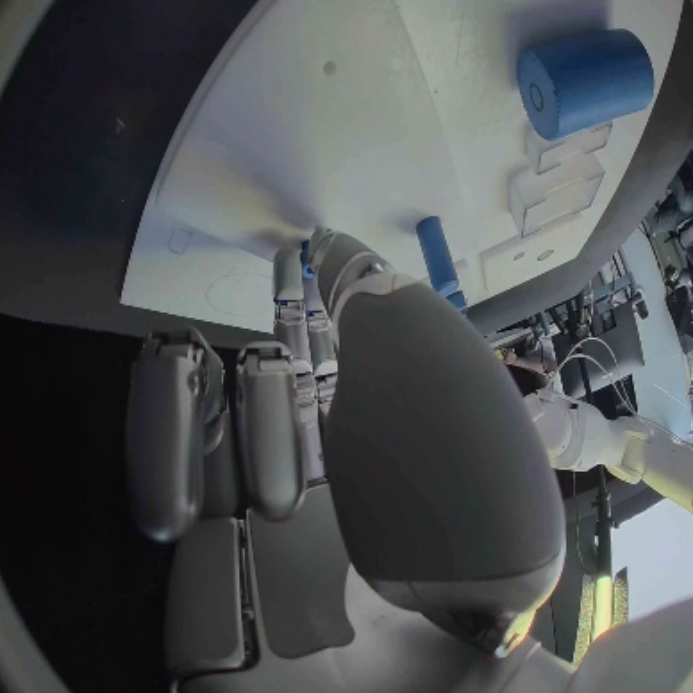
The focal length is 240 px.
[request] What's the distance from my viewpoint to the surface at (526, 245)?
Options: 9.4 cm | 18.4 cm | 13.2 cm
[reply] 18.4 cm
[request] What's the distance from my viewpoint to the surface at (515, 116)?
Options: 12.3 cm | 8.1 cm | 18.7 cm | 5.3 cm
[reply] 8.1 cm
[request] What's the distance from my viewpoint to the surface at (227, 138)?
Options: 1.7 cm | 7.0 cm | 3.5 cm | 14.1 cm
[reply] 7.0 cm
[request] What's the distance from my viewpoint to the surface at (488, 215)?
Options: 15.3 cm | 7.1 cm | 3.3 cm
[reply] 15.3 cm
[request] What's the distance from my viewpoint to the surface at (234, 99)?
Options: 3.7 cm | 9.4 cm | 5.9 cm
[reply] 5.9 cm
